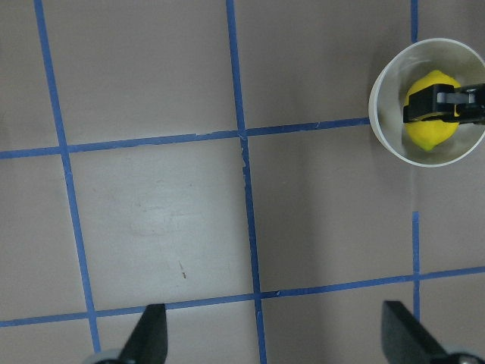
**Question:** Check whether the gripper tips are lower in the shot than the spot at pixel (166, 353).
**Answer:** No.

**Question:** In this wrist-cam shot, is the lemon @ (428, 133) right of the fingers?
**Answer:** yes

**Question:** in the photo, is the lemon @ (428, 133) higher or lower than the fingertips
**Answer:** The lemon @ (428, 133) is higher in the photo.

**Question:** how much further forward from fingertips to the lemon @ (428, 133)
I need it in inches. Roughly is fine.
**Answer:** 12 inches more.

